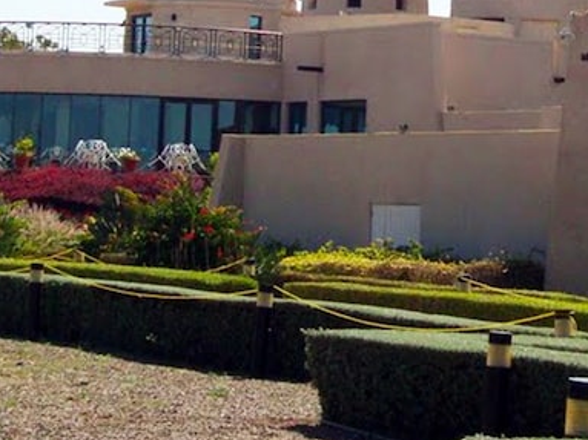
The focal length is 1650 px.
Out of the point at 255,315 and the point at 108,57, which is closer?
the point at 255,315

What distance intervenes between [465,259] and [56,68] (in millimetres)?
18315

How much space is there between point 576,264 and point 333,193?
7925mm

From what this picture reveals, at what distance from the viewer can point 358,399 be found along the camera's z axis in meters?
13.7

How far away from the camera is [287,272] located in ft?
78.9

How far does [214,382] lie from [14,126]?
2844 centimetres

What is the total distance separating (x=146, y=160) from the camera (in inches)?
1718

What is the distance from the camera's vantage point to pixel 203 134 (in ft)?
144

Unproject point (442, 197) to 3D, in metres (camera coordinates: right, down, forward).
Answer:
(2.65, -0.41, 29.31)

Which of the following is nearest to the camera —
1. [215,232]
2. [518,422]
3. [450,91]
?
[518,422]

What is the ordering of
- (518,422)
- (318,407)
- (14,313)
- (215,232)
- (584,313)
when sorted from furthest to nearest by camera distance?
(215,232)
(14,313)
(584,313)
(318,407)
(518,422)

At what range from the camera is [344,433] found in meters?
13.5

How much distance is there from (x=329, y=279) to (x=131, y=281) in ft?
9.26

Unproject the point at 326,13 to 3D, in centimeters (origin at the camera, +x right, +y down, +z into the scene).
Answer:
(92, -596, 4727)

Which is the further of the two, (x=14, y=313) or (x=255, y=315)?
(x=14, y=313)

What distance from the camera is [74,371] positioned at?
1717cm

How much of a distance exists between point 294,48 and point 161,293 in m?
23.7

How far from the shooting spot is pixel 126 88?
4347cm

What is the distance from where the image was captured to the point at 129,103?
43.6 metres

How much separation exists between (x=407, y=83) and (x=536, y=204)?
1100cm

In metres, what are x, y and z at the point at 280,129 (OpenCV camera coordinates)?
(-0.36, -2.39, 43.55)

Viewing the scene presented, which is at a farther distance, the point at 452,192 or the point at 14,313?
the point at 452,192

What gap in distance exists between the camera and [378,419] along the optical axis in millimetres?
13459
